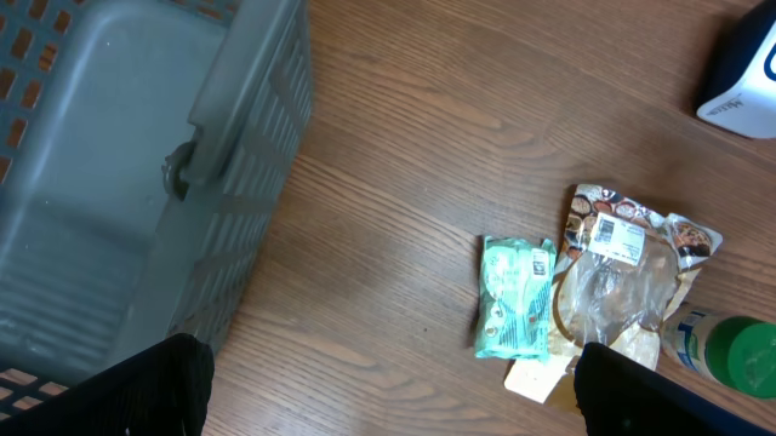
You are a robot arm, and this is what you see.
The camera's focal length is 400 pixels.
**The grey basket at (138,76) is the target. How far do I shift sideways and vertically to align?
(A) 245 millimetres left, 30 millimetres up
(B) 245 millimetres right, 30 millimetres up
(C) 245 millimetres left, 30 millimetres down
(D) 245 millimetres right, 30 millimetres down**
A

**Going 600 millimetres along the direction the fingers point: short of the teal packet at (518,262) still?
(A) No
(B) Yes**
A

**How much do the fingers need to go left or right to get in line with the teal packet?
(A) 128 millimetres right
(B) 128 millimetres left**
A

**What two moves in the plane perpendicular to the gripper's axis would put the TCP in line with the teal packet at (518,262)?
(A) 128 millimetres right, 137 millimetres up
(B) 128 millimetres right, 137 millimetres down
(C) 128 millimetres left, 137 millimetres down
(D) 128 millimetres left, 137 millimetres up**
B

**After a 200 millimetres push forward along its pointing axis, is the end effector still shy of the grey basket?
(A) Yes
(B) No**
A

